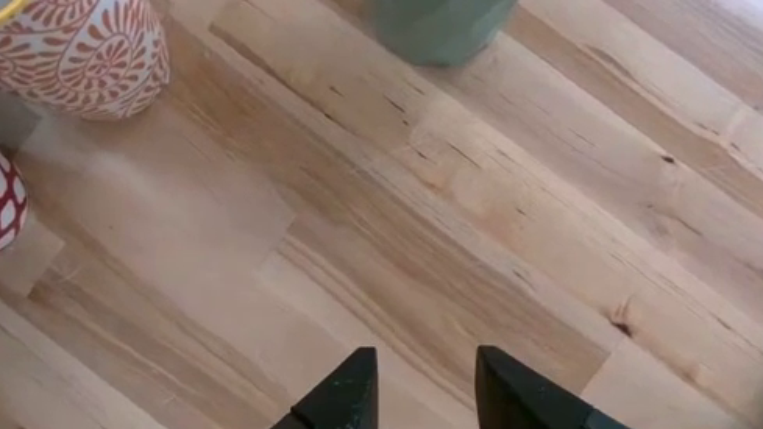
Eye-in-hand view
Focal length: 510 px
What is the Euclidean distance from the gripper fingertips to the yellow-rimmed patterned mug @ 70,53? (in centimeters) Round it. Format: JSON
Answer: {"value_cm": 18}
